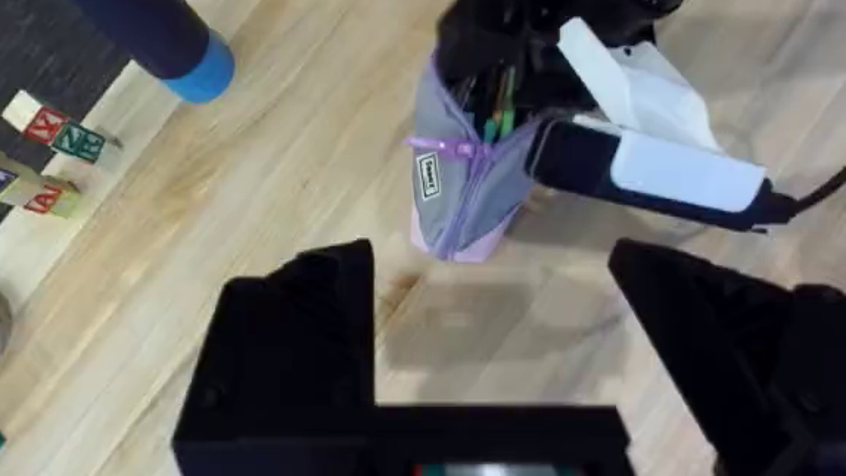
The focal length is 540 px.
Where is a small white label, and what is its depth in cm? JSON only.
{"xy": [428, 164], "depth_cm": 45.1}
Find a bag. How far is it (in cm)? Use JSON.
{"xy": [470, 179], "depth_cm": 41.2}
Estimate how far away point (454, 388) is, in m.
0.46
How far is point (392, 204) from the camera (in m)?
0.51
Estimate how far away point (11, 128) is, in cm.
166.5
